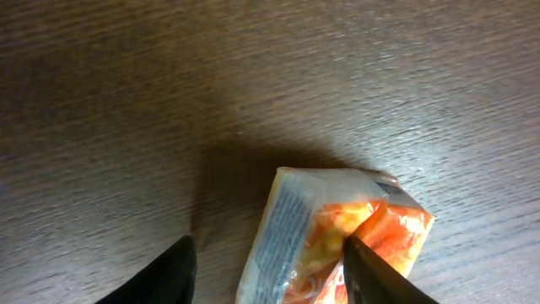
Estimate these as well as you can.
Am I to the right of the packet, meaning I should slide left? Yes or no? No
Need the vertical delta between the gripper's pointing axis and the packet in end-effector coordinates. 2.5 cm up
